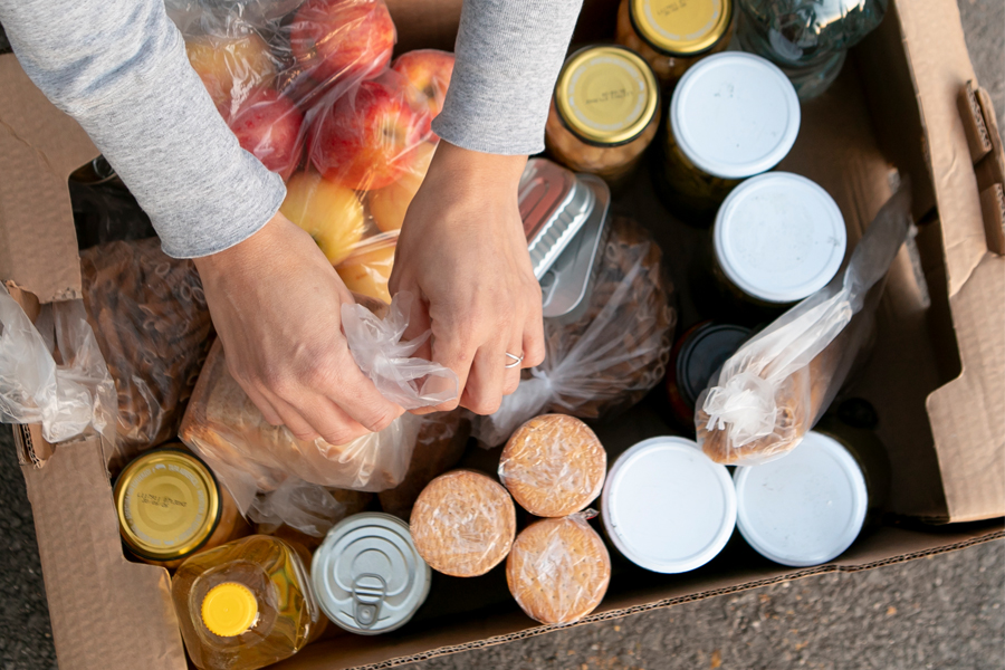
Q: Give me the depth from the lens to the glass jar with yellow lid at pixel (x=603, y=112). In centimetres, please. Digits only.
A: 52.1
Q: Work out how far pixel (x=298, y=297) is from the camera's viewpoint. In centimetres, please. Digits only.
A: 38.9
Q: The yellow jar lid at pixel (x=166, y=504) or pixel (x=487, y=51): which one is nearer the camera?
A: pixel (x=487, y=51)
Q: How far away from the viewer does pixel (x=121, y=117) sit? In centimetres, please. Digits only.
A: 34.7
